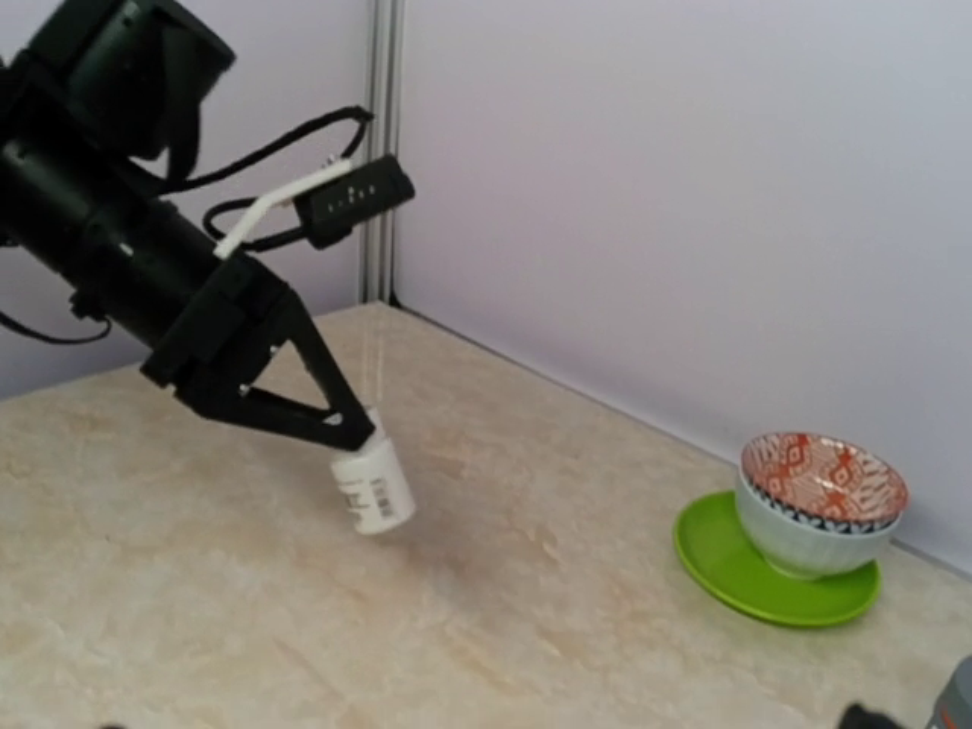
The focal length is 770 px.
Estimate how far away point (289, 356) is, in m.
0.793
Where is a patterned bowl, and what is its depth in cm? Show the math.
Position in the image: (822, 477)
Endpoints: (741, 457), (908, 499)
Span in pixels = sqrt((908 - 741)^2 + (499 - 457)^2) = 172 px
True span ≈ 11.9 cm
Depth = focal length * true span / span in pixels = 770 * 11.9 / 172 = 53.3 cm
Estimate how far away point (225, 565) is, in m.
0.491
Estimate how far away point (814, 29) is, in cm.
54.7
